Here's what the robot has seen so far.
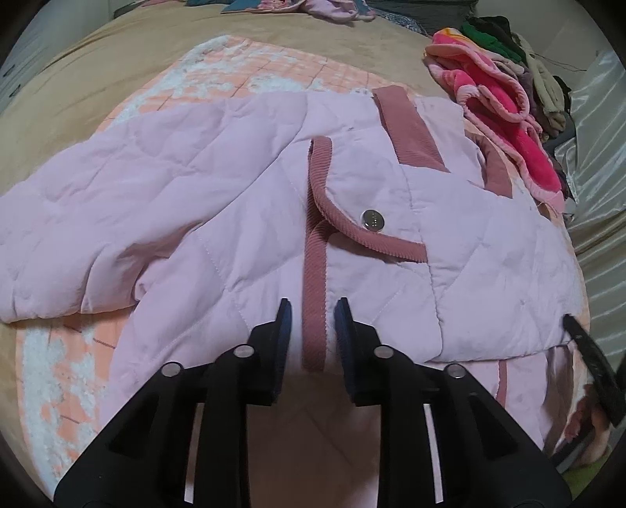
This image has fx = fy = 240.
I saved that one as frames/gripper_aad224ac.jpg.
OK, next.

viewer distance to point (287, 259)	13.9 cm.
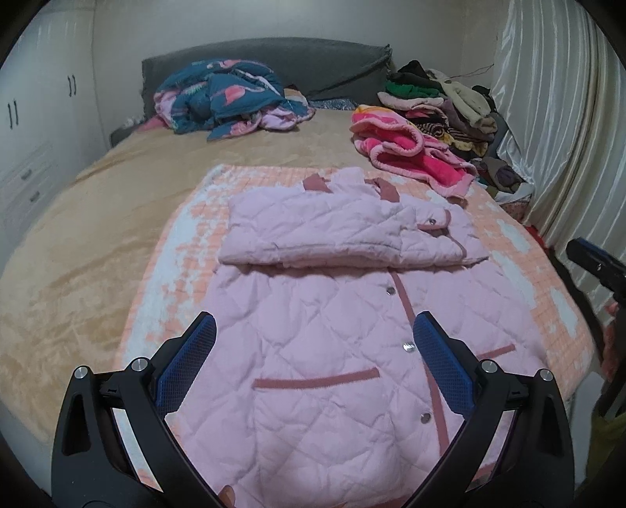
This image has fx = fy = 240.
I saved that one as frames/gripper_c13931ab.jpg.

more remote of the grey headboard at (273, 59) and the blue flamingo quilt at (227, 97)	The grey headboard.
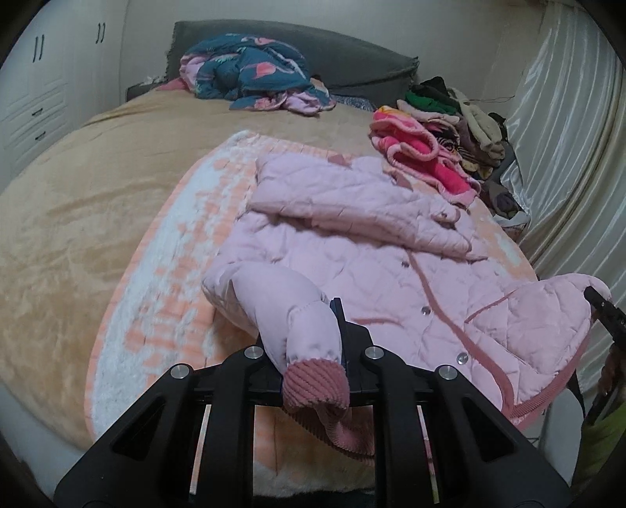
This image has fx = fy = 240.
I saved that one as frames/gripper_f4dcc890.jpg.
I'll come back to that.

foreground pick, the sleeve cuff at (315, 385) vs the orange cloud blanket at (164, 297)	The sleeve cuff.
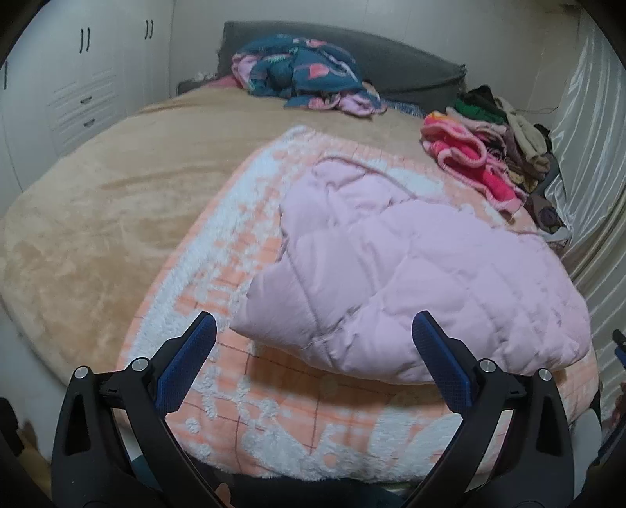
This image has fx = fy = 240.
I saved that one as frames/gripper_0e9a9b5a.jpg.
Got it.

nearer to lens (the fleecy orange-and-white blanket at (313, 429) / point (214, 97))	The fleecy orange-and-white blanket at (313, 429).
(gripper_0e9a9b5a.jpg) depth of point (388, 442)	18.5 cm.
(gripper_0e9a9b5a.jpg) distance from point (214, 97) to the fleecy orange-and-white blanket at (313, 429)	150.8 cm.
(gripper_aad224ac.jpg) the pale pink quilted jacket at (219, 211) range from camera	13.5 cm.
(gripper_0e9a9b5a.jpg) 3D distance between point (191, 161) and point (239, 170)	14.3 cm.
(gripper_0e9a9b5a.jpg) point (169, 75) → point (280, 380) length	299.7 cm.
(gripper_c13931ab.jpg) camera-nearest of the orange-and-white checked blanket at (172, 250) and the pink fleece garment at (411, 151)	The orange-and-white checked blanket.
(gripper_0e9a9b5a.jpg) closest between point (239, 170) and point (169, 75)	Point (239, 170).
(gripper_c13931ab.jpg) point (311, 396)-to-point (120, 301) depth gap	9.3 cm.
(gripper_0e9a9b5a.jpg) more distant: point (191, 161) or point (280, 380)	Point (191, 161).
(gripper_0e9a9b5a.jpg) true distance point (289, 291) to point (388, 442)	20.4 cm.
